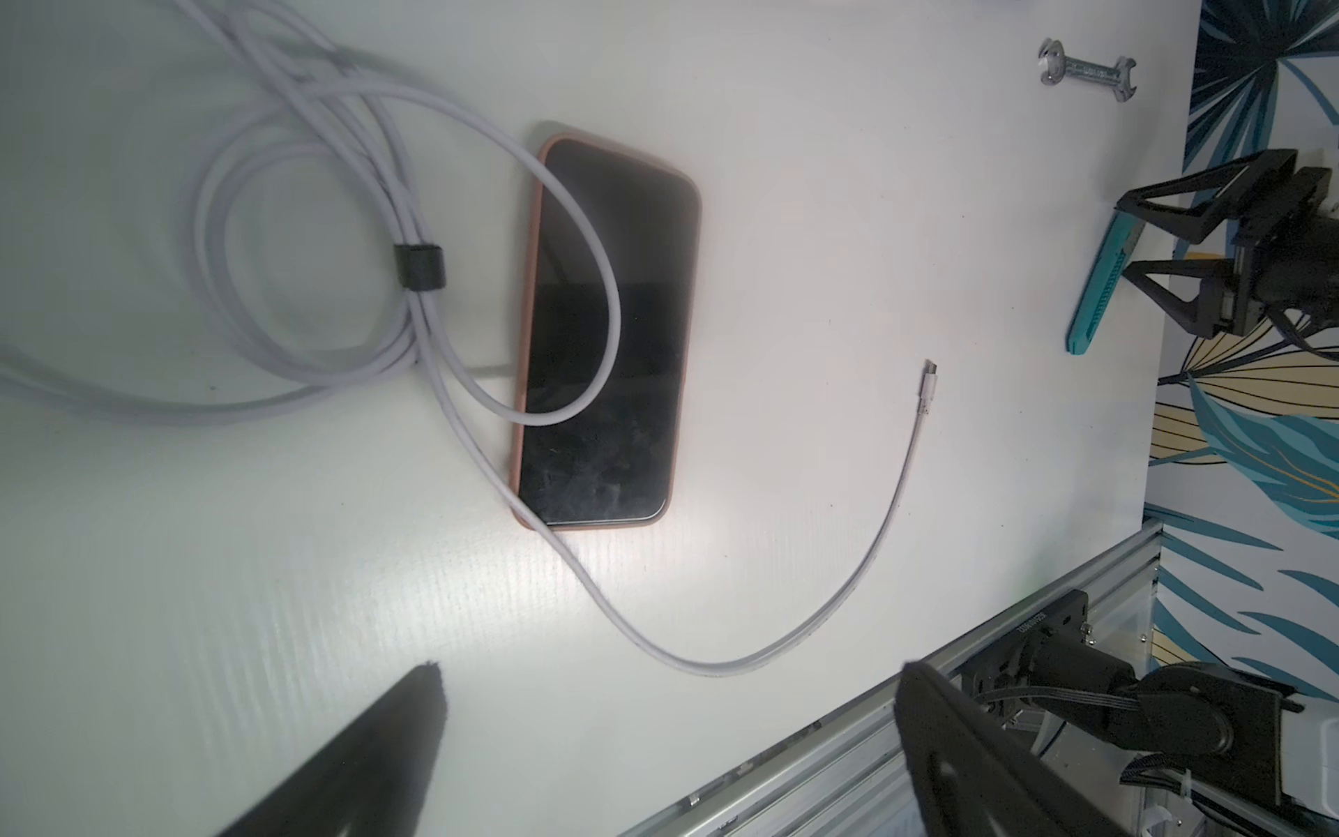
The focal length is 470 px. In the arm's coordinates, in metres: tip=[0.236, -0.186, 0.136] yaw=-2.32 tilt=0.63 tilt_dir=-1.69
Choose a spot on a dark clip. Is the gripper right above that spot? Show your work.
Dark clip: pixel (418, 267)
Where the gripper would land: (532, 520)
Gap right in the picture ~ -0.035 m
Gap up in the picture ~ 0.089 m
Picture right, in the arm's axes = (cos(yaw), sin(yaw)) = (cos(-2.32), sin(-2.32)) = (-0.681, -0.732)
Picture up, in the arm's axes = (-sin(yaw), cos(yaw)) = (0.732, -0.681)
Move = gap right * picture right + gap up * picture up = -0.035 * (-0.681, -0.732) + 0.089 * (0.732, -0.681) = (0.089, -0.035) m
Target = tip + move = (0.236, -0.186) + (0.089, -0.035) = (0.325, -0.221) m
Length of the move = sqrt(0.089**2 + (-0.035)**2) = 0.096 m
Lined up (within 0.02 m)? 0.096 >= 0.02, so no
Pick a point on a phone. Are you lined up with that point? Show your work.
Phone: pixel (638, 450)
Where the gripper would land: (532, 520)
Gap right in the picture ~ 0.050 m
Gap up in the picture ~ 0.022 m
Picture right, in the arm's axes = (cos(yaw), sin(yaw)) = (cos(-2.32), sin(-2.32)) = (-0.681, -0.732)
Picture up, in the arm's axes = (-sin(yaw), cos(yaw)) = (0.732, -0.681)
Move = gap right * picture right + gap up * picture up = 0.050 * (-0.681, -0.732) + 0.022 * (0.732, -0.681) = (-0.018, -0.052) m
Target = tip + move = (0.236, -0.186) + (-0.018, -0.052) = (0.218, -0.238) m
Length of the move = sqrt((-0.018)**2 + (-0.052)**2) = 0.055 m
Lined up (within 0.02 m)? 0.055 >= 0.02, so no
